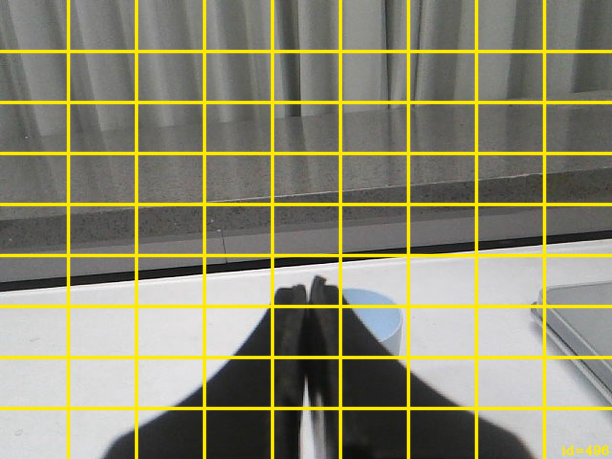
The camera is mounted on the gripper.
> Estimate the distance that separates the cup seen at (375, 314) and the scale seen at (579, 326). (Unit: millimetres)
164 millimeters
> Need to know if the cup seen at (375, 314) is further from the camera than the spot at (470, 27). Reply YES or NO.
NO
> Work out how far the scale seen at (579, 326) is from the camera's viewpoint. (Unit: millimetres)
377 millimeters
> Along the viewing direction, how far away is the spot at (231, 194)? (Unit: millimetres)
587 millimeters
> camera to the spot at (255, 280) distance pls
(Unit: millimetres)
575 millimeters
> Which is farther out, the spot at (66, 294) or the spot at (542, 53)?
the spot at (542, 53)
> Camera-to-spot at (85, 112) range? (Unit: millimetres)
1162 millimeters
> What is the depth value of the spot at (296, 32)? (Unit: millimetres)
1108 millimeters
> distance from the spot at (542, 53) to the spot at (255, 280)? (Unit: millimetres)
1005 millimeters
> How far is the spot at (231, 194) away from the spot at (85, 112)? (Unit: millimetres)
762 millimeters
